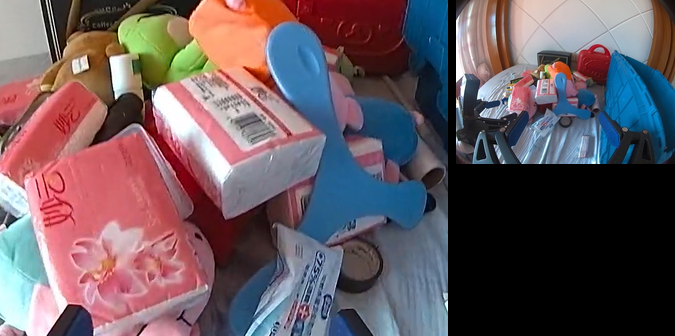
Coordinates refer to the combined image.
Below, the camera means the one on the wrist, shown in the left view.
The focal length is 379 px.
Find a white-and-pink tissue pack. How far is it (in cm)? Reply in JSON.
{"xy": [240, 138], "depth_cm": 24.4}
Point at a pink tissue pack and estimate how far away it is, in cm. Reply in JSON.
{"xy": [115, 249], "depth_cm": 20.7}
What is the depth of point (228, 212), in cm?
26.2
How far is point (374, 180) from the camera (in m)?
0.314
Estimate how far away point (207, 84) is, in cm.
28.9
